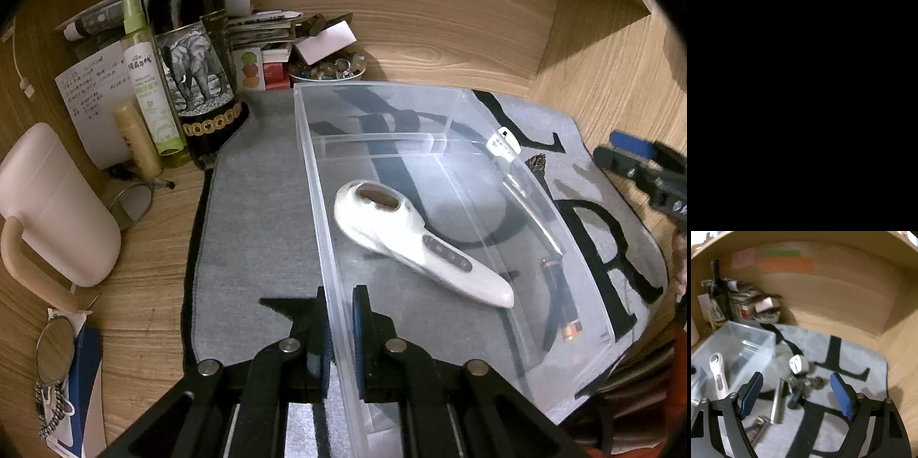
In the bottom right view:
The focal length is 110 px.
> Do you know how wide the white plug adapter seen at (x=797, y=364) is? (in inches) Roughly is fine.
2
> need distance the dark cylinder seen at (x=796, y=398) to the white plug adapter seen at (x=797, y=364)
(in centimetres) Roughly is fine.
8
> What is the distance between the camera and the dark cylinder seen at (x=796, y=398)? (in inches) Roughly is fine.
8
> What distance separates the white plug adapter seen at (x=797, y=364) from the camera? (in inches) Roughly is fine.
10
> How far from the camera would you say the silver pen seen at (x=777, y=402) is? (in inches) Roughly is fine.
8
